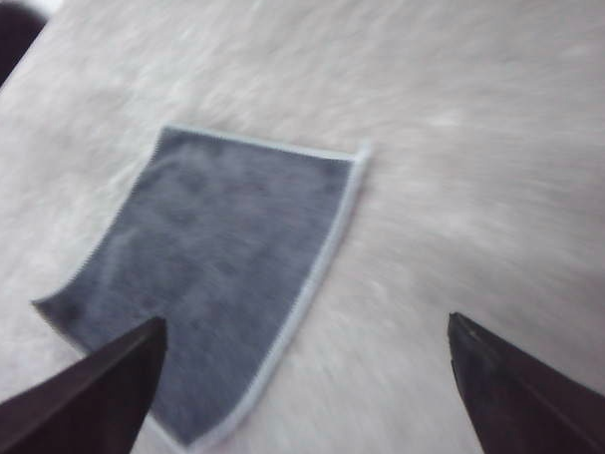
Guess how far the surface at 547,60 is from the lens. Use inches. 11.6 in
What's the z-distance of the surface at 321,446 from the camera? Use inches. 10.2 in
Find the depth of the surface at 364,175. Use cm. 32.7 cm
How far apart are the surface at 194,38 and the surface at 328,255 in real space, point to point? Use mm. 356 mm
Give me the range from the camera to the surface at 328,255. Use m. 0.312 m
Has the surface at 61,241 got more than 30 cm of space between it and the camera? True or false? True
